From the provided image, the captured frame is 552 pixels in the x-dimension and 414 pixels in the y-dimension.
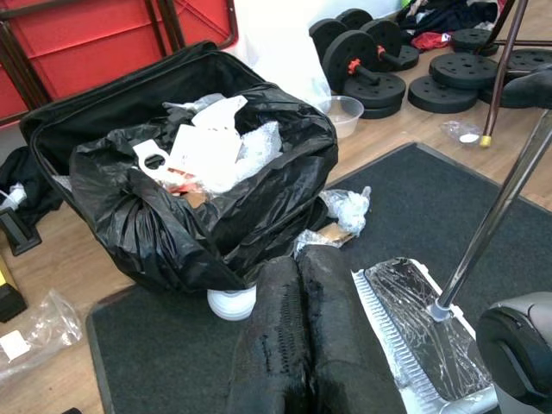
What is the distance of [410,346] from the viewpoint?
507 millimetres

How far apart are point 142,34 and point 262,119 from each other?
45.6 cm

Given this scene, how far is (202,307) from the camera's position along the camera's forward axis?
64.9cm

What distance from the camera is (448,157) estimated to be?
89.3 cm

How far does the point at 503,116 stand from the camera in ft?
3.304

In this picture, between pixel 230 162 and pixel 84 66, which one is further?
pixel 84 66

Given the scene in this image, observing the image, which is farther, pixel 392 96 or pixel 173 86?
pixel 392 96

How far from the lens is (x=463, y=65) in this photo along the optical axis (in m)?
1.107

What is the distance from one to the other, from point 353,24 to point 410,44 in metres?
0.302

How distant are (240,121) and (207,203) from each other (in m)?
0.254

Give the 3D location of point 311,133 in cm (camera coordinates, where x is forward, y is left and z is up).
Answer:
(68.4, -6.0, 14.5)

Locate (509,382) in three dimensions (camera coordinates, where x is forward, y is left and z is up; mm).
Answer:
(326, -212, -163)

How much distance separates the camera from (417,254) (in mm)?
685

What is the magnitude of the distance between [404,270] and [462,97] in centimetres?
69.9

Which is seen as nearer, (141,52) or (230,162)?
(230,162)

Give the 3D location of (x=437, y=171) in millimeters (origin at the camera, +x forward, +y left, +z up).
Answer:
(857, -383, 89)

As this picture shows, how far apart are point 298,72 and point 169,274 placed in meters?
0.753

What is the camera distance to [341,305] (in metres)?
0.069

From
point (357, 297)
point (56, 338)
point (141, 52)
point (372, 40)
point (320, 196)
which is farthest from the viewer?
point (372, 40)

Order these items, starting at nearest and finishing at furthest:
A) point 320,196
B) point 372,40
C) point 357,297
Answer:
point 357,297, point 320,196, point 372,40

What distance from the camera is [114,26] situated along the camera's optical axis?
0.863m

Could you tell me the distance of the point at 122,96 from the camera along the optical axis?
0.708m

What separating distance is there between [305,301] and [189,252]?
18.29 inches
